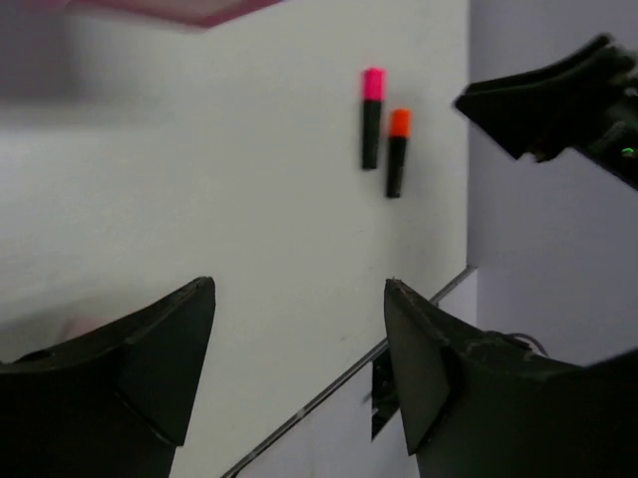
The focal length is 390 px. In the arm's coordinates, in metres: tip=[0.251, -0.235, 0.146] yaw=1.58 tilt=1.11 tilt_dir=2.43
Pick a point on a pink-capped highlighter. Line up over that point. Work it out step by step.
Pink-capped highlighter: pixel (373, 94)
Where the gripper would land: (116, 248)
Error right in the picture ~ 0.267 m
Error up in the picture ~ 0.133 m
Picture right, in the arm's axes = (cos(yaw), sin(yaw)) = (cos(1.58), sin(1.58)) = (-0.009, 1.000)
Picture up, in the arm's axes = (-sin(yaw), cos(yaw)) = (-1.000, -0.009)
Move = error right * picture right + error up * picture up = 0.267 * (-0.009, 1.000) + 0.133 * (-1.000, -0.009) = (-0.135, 0.266) m
New position = tip + move = (0.251, -0.235) + (-0.135, 0.266) = (0.116, 0.031) m
Distance to move = sqrt((-0.135)**2 + 0.266**2) = 0.298 m
Lined up before moving (within 0.02 m)? 0.298 >= 0.02, so no
